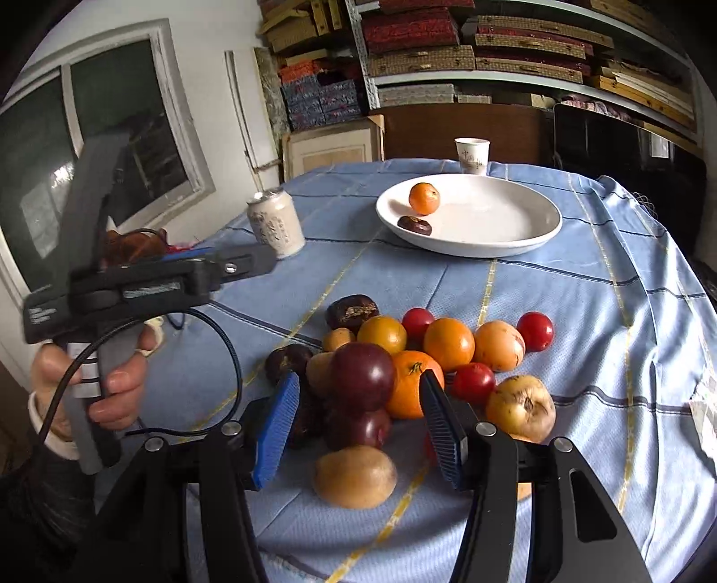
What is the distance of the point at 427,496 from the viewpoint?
0.416ft

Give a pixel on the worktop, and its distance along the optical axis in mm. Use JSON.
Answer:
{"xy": [560, 296], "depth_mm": 221}

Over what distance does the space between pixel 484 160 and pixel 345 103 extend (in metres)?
1.235

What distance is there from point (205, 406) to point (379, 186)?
1.629ft

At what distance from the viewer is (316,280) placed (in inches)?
12.20

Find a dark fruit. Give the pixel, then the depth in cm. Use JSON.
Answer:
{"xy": [415, 225], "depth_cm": 29.8}

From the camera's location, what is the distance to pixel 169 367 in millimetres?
240

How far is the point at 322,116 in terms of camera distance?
1.374 meters

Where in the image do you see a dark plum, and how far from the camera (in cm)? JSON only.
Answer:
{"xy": [362, 376], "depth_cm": 13.1}

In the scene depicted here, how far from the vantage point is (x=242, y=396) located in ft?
0.668

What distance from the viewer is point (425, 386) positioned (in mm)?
102

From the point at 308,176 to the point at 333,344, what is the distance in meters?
0.632

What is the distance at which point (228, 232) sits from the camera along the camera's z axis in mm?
486

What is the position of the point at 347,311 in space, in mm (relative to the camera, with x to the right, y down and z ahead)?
(-10, 4, 233)

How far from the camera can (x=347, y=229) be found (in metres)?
0.395

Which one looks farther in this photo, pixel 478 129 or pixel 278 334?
pixel 478 129

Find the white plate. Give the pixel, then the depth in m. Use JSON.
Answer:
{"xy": [516, 242], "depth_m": 0.235}

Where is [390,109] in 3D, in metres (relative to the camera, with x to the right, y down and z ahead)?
(0.154, -1.006, 1.150)

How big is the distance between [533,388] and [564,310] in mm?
128

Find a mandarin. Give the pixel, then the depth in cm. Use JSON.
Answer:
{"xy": [424, 197], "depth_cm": 33.2}

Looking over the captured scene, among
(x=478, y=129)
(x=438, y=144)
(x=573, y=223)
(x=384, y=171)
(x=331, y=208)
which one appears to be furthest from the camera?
(x=438, y=144)

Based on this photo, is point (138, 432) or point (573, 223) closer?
point (138, 432)
